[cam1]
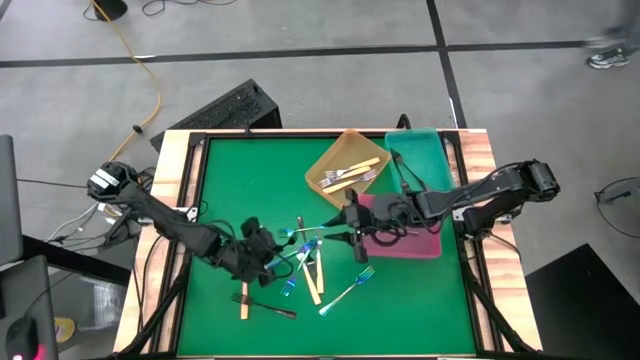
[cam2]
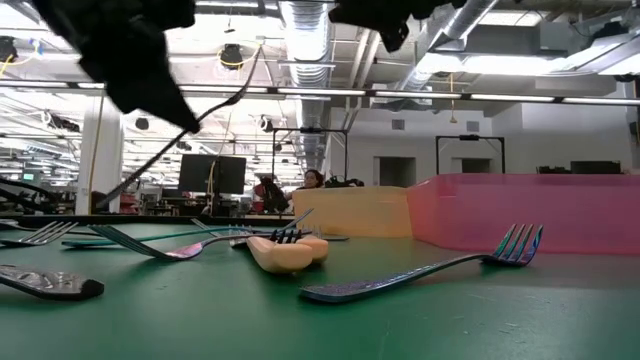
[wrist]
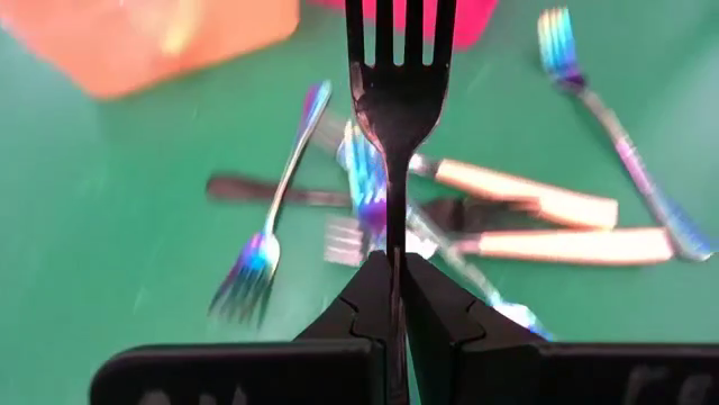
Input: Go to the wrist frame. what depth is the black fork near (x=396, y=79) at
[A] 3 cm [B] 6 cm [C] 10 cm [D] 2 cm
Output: [C] 10 cm
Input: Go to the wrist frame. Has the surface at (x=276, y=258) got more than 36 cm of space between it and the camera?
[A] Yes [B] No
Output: [B] No
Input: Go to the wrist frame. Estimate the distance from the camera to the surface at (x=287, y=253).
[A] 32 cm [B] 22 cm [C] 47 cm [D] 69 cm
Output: [B] 22 cm
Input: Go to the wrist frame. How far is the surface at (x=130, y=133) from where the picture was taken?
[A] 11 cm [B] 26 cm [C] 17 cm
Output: [B] 26 cm
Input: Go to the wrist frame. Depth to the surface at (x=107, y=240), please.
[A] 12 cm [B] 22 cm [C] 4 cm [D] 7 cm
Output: [B] 22 cm
